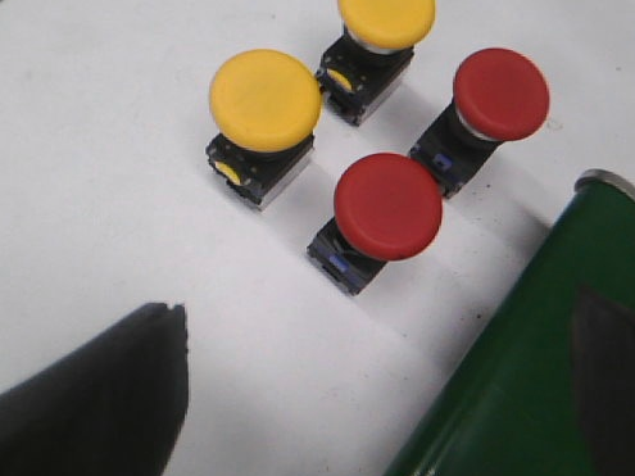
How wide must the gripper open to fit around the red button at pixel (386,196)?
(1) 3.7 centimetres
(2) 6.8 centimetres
1
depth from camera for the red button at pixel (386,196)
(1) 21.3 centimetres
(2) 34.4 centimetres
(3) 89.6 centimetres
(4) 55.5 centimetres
1
